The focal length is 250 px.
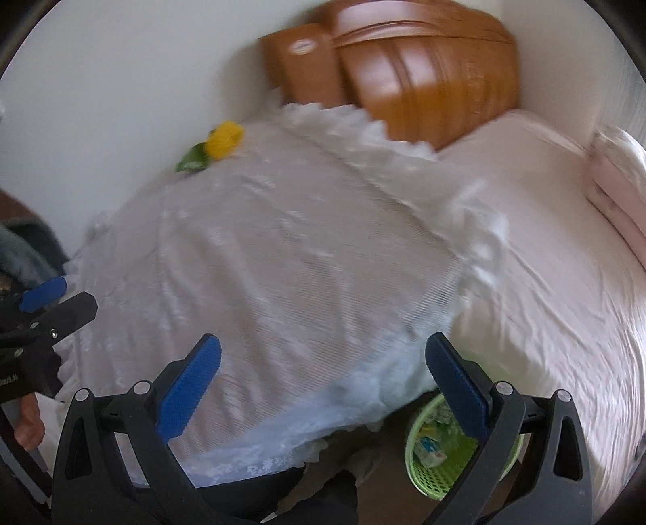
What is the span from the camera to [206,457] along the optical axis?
17.5 centimetres

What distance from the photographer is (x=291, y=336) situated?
21.2 cm

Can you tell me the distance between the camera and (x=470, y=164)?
2.298 ft

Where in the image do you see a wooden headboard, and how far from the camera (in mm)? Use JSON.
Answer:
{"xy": [427, 76], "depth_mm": 521}

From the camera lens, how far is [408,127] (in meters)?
0.60

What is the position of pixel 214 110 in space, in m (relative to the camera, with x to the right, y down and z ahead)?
(-0.254, -0.367, 0.460)

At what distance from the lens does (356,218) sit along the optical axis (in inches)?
10.30

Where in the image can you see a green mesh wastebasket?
[439,468]

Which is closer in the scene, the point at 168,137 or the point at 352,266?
the point at 352,266

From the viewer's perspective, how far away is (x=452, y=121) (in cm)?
68.5

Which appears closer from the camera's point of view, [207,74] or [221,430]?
[221,430]

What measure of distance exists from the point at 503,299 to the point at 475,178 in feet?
1.31

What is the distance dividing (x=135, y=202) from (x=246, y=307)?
1.465 ft

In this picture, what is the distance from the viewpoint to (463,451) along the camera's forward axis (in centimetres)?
44.7

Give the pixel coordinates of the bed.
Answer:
(544, 242)

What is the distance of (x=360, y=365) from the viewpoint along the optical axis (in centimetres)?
20.0

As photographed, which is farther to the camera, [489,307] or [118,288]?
[489,307]

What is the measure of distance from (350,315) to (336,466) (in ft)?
2.99

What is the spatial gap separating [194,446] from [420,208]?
33.6 centimetres

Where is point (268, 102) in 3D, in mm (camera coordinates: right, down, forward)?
(-127, -389, 487)
